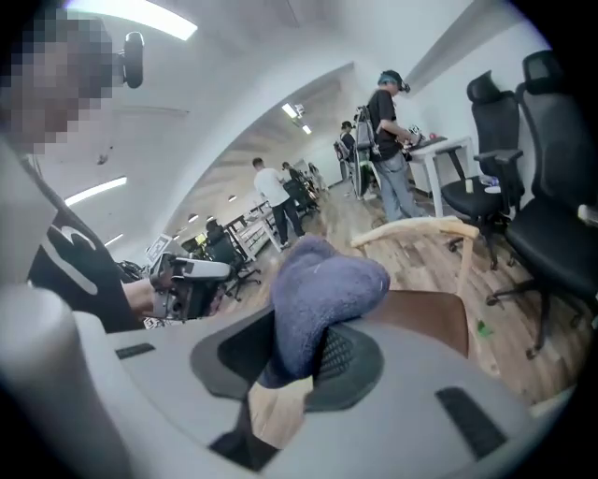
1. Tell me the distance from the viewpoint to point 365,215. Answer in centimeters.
~219.3 centimeters
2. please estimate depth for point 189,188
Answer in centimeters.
~263.1 centimeters
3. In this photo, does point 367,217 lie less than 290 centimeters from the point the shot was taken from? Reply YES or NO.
YES
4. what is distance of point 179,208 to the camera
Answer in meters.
~3.133 meters
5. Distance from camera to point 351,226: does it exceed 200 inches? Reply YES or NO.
NO
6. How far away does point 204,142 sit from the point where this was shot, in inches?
~81.8 inches
